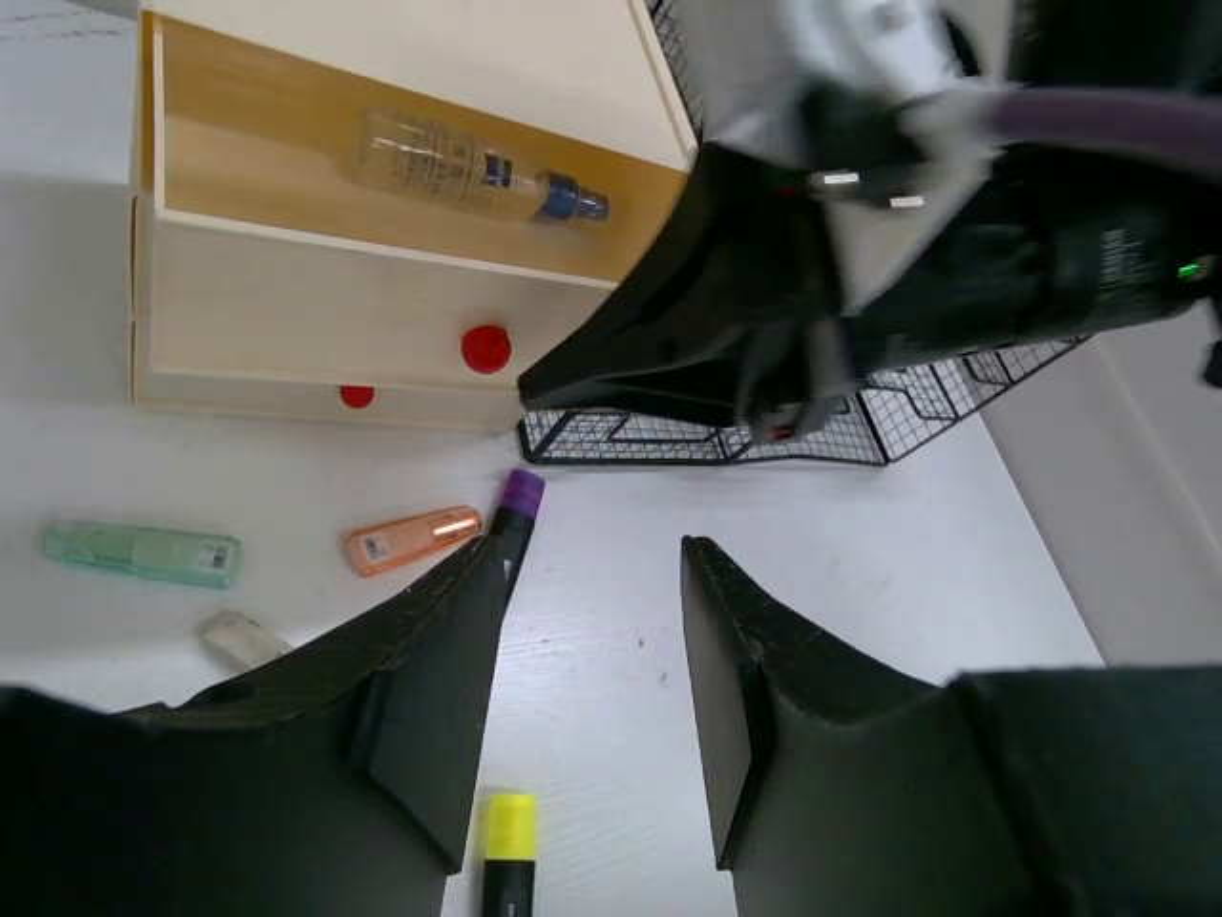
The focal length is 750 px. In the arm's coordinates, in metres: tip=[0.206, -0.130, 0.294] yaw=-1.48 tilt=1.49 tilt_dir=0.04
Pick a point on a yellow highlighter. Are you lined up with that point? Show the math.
Yellow highlighter: pixel (510, 854)
Going straight down, the gripper lands at: (315, 794)
Gap right in the picture ≈ 0.097 m
Gap up in the picture ≈ -0.023 m
Picture right, in the arm's axes = (cos(yaw), sin(yaw)) = (cos(-1.48), sin(-1.48)) = (0.091, -0.996)
Picture up, in the arm's axes = (-sin(yaw), cos(yaw)) = (0.996, 0.091)
Move = gap right × picture right + gap up × picture up = 0.097 × (0.091, -0.996) + (-0.023) × (0.996, 0.091) = (-0.014, -0.099) m
New position = tip + move = (0.206, -0.130) + (-0.014, -0.099) = (0.192, -0.229) m
Distance to move = √((-0.014)² + (-0.099)²) = 0.100 m
Lined up (within 0.02 m)? 0.100 ≥ 0.02, so no
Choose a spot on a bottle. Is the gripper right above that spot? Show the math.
Bottle: pixel (413, 157)
Going straight down, the gripper lands at: (315, 794)
Gap right in the picture ≈ -0.043 m, ignoring height (the point only appears right of the landing spot because of the viewpoint)
Gap up in the picture ≈ 0.207 m
Picture right, in the arm's axes = (cos(yaw), sin(yaw)) = (cos(-1.48), sin(-1.48)) = (0.091, -0.996)
Picture up, in the arm's axes = (-sin(yaw), cos(yaw)) = (0.996, 0.091)
Move = gap right × picture right + gap up × picture up = -0.043 × (0.091, -0.996) + 0.207 × (0.996, 0.091) = (0.202, 0.062) m
New position = tip + move = (0.206, -0.130) + (0.202, 0.062) = (0.408, -0.068) m
Distance to move = √(0.202² + 0.062²) = 0.211 m
Lined up (within 0.02 m)? 0.211 ≥ 0.02, so no
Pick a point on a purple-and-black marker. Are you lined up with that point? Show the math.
Purple-and-black marker: pixel (516, 495)
Going straight down, the gripper lands at: (315, 794)
Gap right in the picture ≈ 0.084 m
Gap up in the picture ≈ 0.187 m
Picture right, in the arm's axes = (cos(yaw), sin(yaw)) = (cos(-1.48), sin(-1.48)) = (0.091, -0.996)
Picture up, in the arm's axes = (-sin(yaw), cos(yaw)) = (0.996, 0.091)
Move = gap right × picture right + gap up × picture up = 0.084 × (0.091, -0.996) + 0.187 × (0.996, 0.091) = (0.194, -0.067) m
New position = tip + move = (0.206, -0.130) + (0.194, -0.067) = (0.400, -0.197) m
Distance to move = √(0.194² + (-0.067)²) = 0.205 m
Lined up (within 0.02 m)? 0.205 ≥ 0.02, so no
